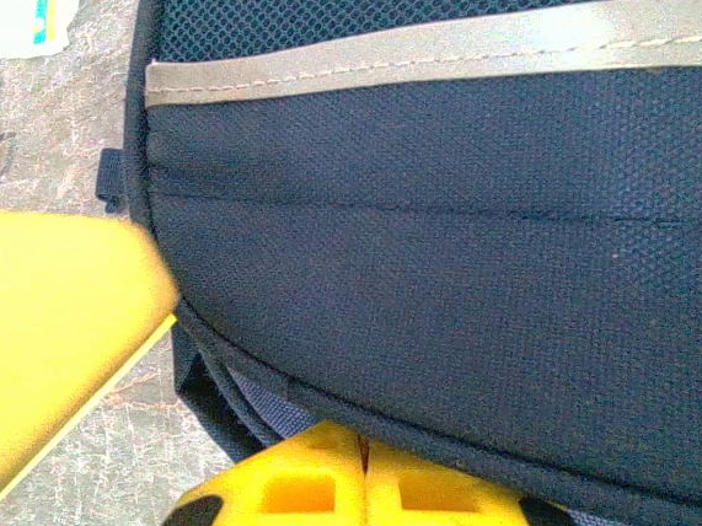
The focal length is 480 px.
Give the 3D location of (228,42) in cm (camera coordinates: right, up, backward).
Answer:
(-2.3, 4.1, -9.1)

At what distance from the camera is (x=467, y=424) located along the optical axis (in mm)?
67

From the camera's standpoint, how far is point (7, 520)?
28.4cm

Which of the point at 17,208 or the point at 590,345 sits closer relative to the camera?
the point at 590,345

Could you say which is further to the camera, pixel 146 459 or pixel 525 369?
pixel 146 459

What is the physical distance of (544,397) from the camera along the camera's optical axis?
0.207 ft

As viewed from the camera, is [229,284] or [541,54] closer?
[541,54]

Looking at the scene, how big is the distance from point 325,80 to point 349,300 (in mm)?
37

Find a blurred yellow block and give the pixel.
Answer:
(58, 331)

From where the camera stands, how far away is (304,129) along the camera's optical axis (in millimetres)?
81

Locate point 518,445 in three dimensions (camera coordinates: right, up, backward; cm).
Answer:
(2.3, -2.5, -6.3)

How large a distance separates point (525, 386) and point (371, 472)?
2.6 centimetres

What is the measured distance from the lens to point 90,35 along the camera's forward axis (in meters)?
0.329

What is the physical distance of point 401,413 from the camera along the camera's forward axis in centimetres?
7.1

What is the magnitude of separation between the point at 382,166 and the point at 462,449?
4.3cm

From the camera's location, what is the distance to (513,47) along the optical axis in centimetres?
6.7

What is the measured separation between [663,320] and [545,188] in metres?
0.022

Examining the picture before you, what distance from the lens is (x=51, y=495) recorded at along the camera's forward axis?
0.271 metres
